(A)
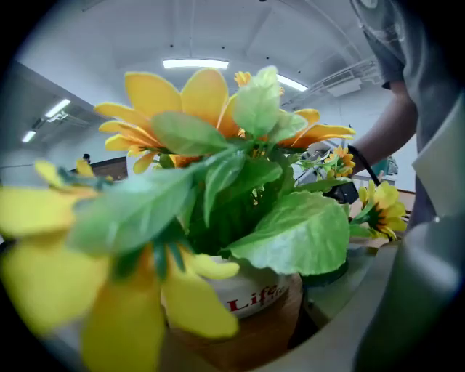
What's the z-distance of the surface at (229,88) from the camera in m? About 2.60 meters.
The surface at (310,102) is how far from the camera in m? About 3.08 meters.
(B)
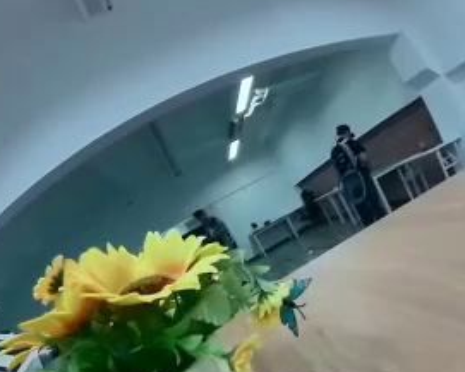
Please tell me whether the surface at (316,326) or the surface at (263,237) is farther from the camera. The surface at (263,237).
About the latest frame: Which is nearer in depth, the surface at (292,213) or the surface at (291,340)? The surface at (291,340).
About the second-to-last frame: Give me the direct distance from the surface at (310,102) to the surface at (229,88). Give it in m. About 3.09 meters.
